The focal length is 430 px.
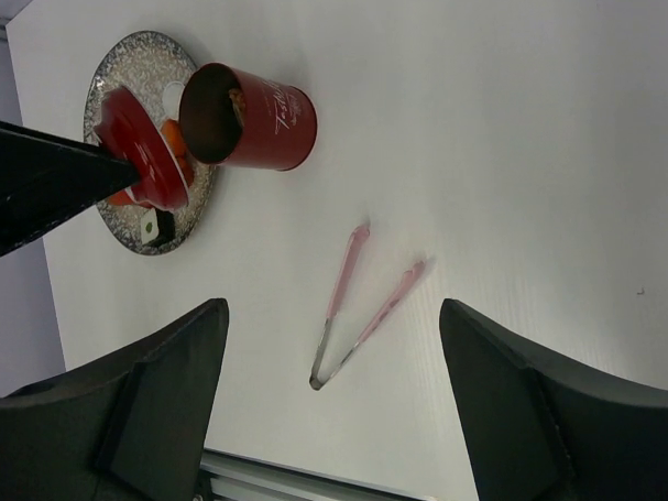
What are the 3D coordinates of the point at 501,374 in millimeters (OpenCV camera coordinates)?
(37, 28, 94)

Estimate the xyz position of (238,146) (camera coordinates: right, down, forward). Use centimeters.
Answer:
(-7.9, -8.5, 35.5)

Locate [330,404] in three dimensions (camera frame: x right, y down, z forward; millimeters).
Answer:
(-3, 162, 453)

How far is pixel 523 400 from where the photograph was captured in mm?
83

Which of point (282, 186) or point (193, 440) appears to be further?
point (282, 186)

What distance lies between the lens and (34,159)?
22.5 centimetres

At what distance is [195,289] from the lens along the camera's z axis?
55.0 centimetres

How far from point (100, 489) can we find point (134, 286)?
0.607 meters

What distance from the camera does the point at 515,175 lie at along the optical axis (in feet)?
1.089

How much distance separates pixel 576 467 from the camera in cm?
6.5

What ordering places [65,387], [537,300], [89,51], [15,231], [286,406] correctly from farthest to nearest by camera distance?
[89,51] > [286,406] > [537,300] > [15,231] > [65,387]

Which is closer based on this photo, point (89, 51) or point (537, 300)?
point (537, 300)

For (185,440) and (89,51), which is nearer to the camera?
(185,440)

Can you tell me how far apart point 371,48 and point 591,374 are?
36.7 centimetres

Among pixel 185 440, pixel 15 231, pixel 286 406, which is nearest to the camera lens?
pixel 185 440

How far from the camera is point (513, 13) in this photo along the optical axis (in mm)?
321

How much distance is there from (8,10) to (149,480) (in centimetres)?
93.3

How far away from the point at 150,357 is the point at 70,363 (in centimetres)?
81.2

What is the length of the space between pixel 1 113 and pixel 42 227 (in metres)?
0.717

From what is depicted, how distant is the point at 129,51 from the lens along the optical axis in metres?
0.547

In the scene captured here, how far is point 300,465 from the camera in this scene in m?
0.485

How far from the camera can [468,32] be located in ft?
1.113

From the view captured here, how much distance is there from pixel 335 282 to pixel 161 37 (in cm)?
35.6
